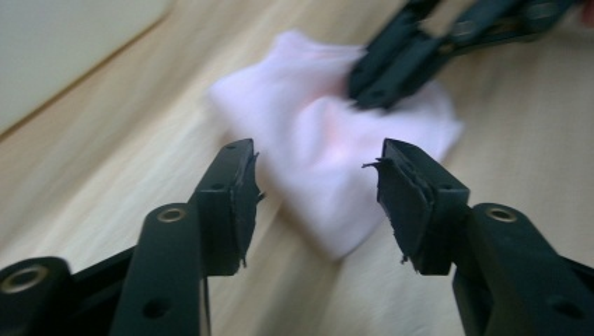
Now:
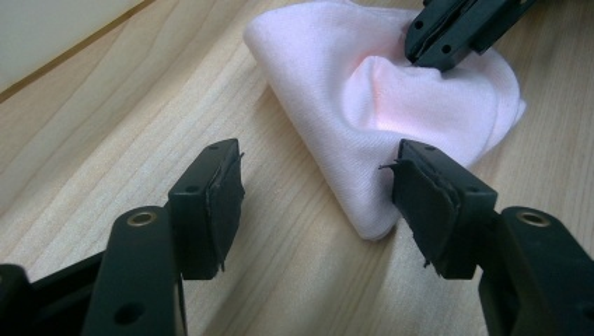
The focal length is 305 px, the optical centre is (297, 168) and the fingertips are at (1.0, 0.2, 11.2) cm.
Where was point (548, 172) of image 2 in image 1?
[487, 190]
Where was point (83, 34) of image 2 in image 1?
[70, 78]
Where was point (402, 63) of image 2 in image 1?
[347, 104]
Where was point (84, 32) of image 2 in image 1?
[72, 76]
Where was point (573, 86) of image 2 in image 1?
[511, 109]
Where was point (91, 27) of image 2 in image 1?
[78, 71]
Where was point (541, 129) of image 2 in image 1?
[480, 151]
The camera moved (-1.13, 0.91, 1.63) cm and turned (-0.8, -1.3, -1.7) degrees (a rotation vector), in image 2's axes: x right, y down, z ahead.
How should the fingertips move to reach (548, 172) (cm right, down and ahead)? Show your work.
Match in image 1: (487, 190)
Lens distortion: small
Corrected for the turn = (487, 190) rotated by (0.8, 1.3, 1.7) degrees = (496, 192)
Disparity in x = 496 - 548 = -52 px
Pixels from centre = 496 - 297 = 199 px
Depth = (focal length × move right - pixels from centre × move ahead) / disparity = (305 × (-1.13) - 199 × 1.63) / (-52) = (-344.65 - 324.37) / (-52) = -669.02 / (-52) = 12.9 cm
Right of the camera ≈ 10.8 cm
Down from the camera ≈ 0.2 cm
From the fingertips = (right, down, depth) - fingertips = (10.8, 0.2, 12.9) - (1.0, 0.2, 11.2) = (9.8, 0.0, 1.7) cm
If I closed now, would that point be between the fingertips? no
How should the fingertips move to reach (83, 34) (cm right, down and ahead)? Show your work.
Match in image 1: (70, 78)
Lens distortion: small
Corrected for the turn = (70, 78) rotated by (0.8, 1.3, 1.7) degrees = (82, 68)
Disparity in y = 68 - 34 = 34 px
Pixels from centre = 68 - 168 = -100 px
Depth = (focal length × move down - pixels from centre × move ahead) / disparity = (305 × 0.91 - (-100) × 1.63) / 34 = (277.55 - (-163)) / 34 = 440.55 / 34 = 13.0 cm
Right of the camera = (x - centre x) × depth / focal length = (83 - 297) × 13.0 / 305 = -9.1 cm
Down from the camera = (y - centre y) × depth / focal length = (34 - 168) × 13.0 / 305 = -5.7 cm
From the fingertips = (right, down, depth) - fingertips = (-9.1, -5.7, 13.0) - (1.0, 0.2, 11.2) = (-10.1, -5.9, 1.8) cm
If I closed now, would that point be between the fingertips? no
